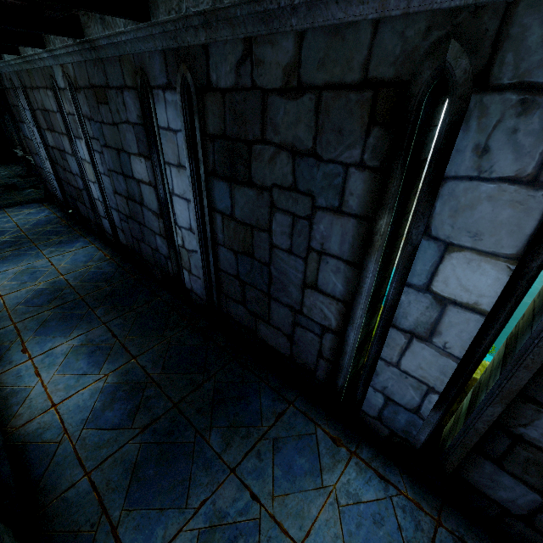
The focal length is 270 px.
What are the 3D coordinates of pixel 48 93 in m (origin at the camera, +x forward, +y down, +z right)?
(6.12, -4.01, -5.02)

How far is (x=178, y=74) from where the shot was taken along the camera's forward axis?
309 cm

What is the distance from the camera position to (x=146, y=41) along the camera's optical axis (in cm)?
323

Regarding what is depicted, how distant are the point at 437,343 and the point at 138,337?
4.32 m

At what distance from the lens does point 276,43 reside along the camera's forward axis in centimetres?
223

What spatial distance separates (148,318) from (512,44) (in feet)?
17.7

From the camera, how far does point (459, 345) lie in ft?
7.18

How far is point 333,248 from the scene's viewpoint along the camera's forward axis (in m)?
2.63

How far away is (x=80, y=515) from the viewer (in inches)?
103

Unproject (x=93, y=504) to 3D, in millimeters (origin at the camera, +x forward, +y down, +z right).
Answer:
(2691, 2309, -1762)

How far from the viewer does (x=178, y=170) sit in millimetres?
3881

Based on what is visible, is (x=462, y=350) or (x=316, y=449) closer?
(x=462, y=350)

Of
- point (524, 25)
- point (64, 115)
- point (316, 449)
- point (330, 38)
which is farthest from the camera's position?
point (64, 115)

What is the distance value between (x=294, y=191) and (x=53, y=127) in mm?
7650

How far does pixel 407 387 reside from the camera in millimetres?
2684

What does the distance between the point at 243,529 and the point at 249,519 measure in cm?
8

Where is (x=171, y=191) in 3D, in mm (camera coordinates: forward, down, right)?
(4199, -1240, -1542)

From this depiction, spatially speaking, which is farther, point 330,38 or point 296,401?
point 296,401

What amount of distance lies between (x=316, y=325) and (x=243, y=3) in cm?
305

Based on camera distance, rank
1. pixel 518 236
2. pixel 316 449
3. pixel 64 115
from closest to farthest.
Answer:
pixel 518 236, pixel 316 449, pixel 64 115

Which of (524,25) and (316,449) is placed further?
(316,449)

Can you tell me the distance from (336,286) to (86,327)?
4.42 m

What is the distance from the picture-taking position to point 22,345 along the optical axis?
4348 millimetres
